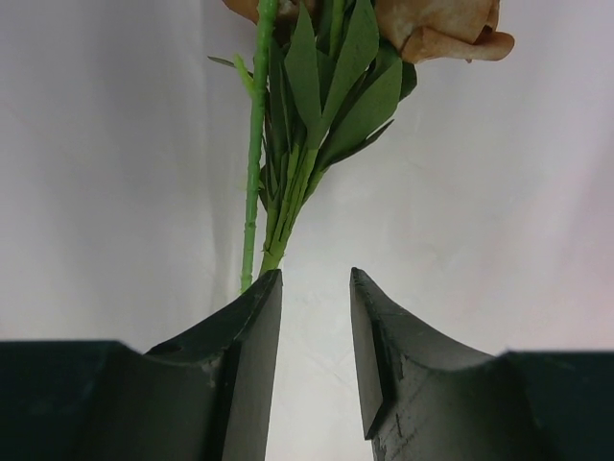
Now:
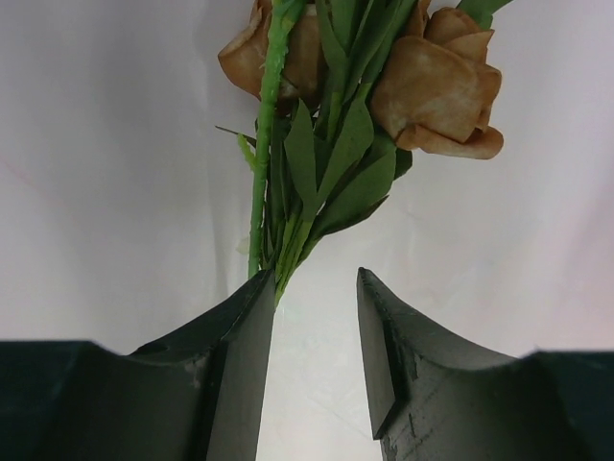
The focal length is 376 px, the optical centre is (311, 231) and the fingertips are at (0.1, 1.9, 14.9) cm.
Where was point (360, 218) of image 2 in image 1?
[366, 143]
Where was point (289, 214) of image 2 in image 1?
[292, 145]
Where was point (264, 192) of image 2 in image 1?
[262, 124]
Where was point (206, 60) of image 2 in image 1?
out of view
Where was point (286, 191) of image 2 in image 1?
[288, 117]
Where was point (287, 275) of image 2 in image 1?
[294, 212]
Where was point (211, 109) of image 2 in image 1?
[206, 43]
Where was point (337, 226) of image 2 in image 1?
[343, 154]
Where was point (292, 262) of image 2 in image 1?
[298, 198]
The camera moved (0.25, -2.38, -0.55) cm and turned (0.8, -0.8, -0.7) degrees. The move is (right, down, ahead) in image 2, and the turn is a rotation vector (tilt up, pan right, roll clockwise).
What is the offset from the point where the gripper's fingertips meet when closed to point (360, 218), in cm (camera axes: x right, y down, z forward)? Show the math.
Same point in image 1: (366, 143)
Lens distortion: small
Without the rotation = (366, 143) rotated by (-0.8, 0.8, 0.7) degrees = (372, 149)
Disparity in y = 149 - 218 = -69 px
Pixels from centre = 149 - 231 = -82 px
Depth = (focal length * move down - pixels from centre * move ahead) / disparity = (376 * (-2.38) - (-82) * (-0.55)) / (-69) = (-894.88 - 45.1) / (-69) = -939.98 / (-69) = 13.6 cm
Right of the camera = (x - centre x) * depth / focal length = (360 - 311) * 13.6 / 376 = 1.8 cm
Down from the camera = (y - centre y) * depth / focal length = (218 - 231) * 13.6 / 376 = -0.5 cm
From the fingertips = (right, down, depth) - fingertips = (1.8, -0.5, 13.6) - (0.1, 1.9, 14.9) = (1.7, -2.4, -1.3) cm
Between the fingers? no
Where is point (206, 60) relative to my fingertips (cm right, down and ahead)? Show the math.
Same point in image 1: out of view, so can't triangulate
Depth by eye ~ 14.8 cm
Right of the camera = (x - centre x) * depth / focal length = (206 - 311) * 14.8 / 376 = -4.1 cm
Down from the camera = (y - centre y) * depth / focal length = (60 - 231) * 14.8 / 376 = -6.7 cm
From the fingertips = (right, down, depth) - fingertips = (-4.1, -6.7, 14.8) - (0.1, 1.9, 14.9) = (-4.2, -8.6, -0.1) cm
Between the fingers? no
